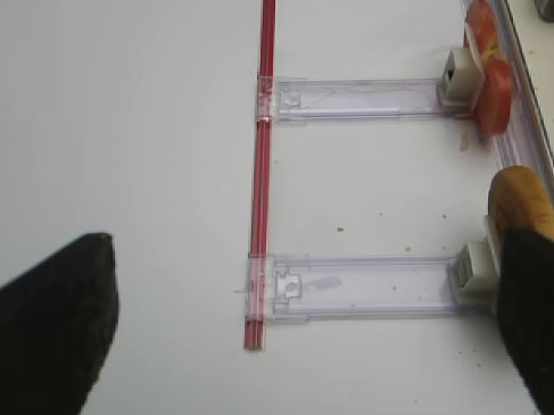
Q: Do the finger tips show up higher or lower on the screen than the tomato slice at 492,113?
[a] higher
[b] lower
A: [b] lower
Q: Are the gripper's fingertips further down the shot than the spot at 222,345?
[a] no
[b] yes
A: [a] no
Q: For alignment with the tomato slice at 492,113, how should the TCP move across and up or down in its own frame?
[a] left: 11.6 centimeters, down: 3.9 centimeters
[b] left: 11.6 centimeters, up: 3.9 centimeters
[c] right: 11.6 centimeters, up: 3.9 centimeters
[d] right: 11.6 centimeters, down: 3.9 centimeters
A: [d] right: 11.6 centimeters, down: 3.9 centimeters
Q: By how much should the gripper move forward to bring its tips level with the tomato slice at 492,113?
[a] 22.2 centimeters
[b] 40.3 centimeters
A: [a] 22.2 centimeters
